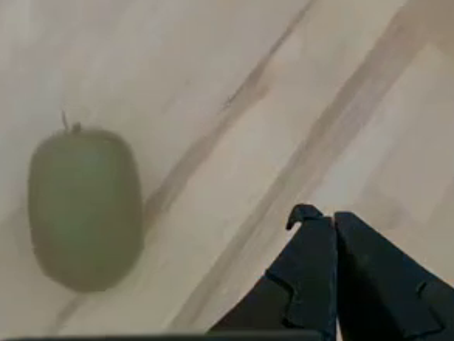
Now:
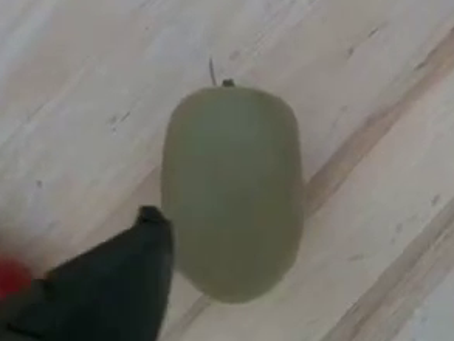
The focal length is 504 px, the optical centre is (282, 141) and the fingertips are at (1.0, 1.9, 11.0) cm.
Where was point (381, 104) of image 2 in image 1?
[200, 135]
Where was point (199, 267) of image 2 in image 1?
[64, 272]
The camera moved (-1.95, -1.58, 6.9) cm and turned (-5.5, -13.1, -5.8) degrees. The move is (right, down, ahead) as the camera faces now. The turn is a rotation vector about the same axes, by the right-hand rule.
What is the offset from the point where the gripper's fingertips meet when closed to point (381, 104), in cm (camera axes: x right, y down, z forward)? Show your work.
In image 1: (200, 135)
Lens distortion: small
Without the rotation = (200, 135) rotated by (5.5, 13.1, 5.8) degrees = (319, 84)
Disparity in x = 319 − 381 = -62 px
Pixels from centre = 319 − 282 = 37 px
Depth = (focal length × move right − pixels from centre × move ahead) / disparity = (504 × (-1.95) − 37 × 6.9) / (-62) = (-982.8 − 255.3) / (-62) = -1238.1 / (-62) = 20.0 cm
Right of the camera = (x − centre x) × depth / focal length = (381 − 282) × 20.0 / 504 = 3.9 cm
Down from the camera = (y − centre y) × depth / focal length = (104 − 141) × 20.0 / 504 = -1.5 cm
Offset = (right, down, depth) − fingertips = (3.9, -1.5, 20.0) − (1.0, 1.9, 11.0) = (2.9, -3.4, 9.0) cm
Between the fingers? no
